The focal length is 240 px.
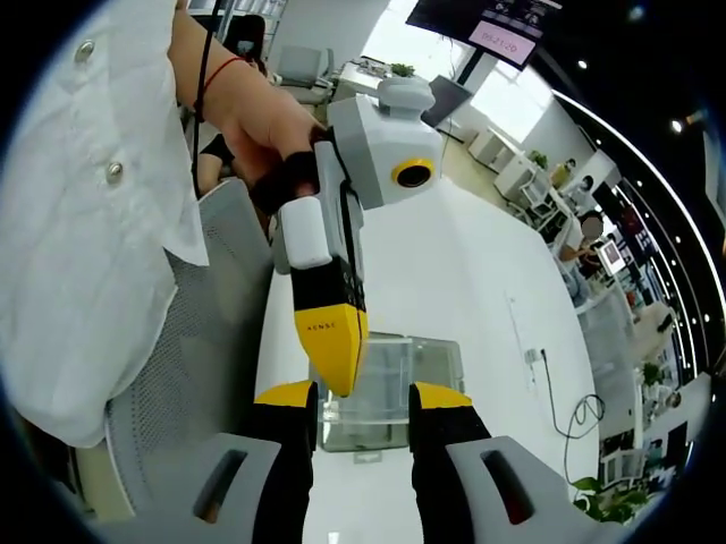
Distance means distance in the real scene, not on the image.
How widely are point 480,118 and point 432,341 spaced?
5.351 m

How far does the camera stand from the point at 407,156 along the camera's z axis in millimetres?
128

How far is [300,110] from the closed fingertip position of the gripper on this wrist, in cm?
17.7

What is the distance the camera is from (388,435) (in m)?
0.287

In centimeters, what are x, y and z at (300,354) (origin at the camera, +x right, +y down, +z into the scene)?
(-9.0, 10.8, 31.4)

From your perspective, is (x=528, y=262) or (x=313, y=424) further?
(x=528, y=262)

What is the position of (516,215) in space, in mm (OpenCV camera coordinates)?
(2393, -956, 3129)

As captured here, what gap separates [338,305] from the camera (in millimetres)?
107

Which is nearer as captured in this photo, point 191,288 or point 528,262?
point 191,288

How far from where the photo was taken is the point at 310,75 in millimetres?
1871

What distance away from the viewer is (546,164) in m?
2.949

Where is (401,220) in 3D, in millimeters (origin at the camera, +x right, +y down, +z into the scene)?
(89, -137, 566)

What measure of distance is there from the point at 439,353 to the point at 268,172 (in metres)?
0.356

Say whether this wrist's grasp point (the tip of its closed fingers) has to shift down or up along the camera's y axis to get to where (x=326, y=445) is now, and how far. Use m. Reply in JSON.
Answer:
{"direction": "down", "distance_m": 0.128}

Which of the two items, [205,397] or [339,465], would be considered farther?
[339,465]

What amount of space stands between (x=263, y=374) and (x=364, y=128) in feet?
0.978

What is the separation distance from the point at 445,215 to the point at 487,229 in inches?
7.89

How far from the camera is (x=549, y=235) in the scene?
2.905m

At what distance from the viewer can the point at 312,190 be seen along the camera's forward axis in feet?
0.361

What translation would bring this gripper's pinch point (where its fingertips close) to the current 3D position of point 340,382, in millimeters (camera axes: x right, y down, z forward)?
(-16, -8, -12)

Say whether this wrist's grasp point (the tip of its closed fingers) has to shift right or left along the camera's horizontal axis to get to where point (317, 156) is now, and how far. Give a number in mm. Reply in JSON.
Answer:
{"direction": "left", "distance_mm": 29}

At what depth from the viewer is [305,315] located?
0.353 ft

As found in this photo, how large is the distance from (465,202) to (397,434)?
779 mm

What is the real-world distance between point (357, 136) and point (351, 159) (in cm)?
1.5

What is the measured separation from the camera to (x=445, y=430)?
6.5 centimetres

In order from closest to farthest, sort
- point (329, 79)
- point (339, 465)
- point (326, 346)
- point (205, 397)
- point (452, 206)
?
point (326, 346), point (205, 397), point (339, 465), point (452, 206), point (329, 79)

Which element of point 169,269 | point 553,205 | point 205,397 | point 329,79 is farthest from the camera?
point 553,205
